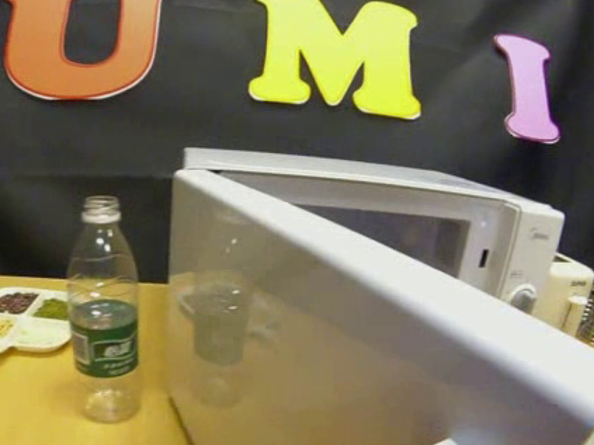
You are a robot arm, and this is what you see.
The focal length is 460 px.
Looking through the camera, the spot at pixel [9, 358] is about 38 centimetres away.
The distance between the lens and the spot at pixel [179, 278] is 33 centimetres.
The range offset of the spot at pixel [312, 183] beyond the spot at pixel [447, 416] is 25 centimetres.
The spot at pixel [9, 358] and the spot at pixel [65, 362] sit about 7 centimetres from each other.
